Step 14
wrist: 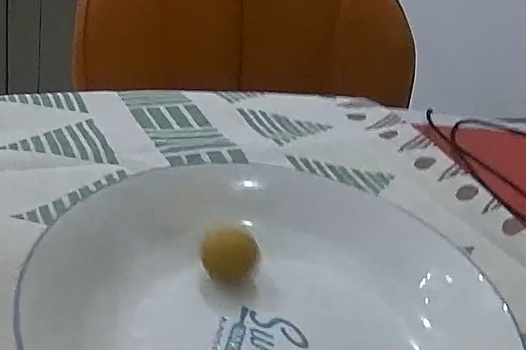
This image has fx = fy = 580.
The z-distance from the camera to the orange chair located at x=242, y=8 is 708 mm.
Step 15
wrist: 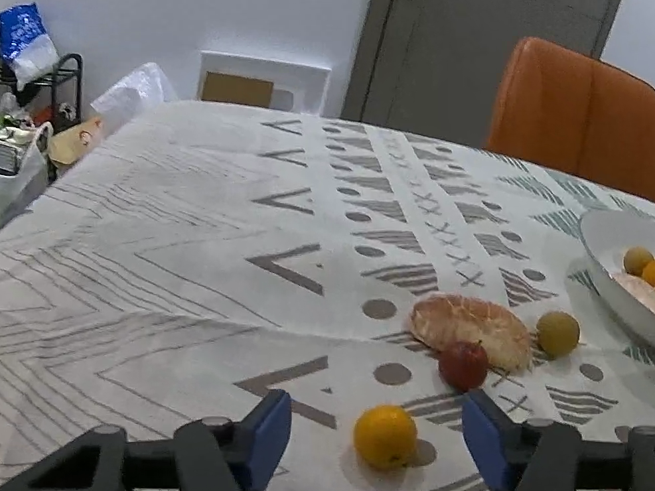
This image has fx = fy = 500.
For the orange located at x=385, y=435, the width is 26 mm.
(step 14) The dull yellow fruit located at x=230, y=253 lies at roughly 265 mm from the camera.
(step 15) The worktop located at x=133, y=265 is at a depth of 244 mm.
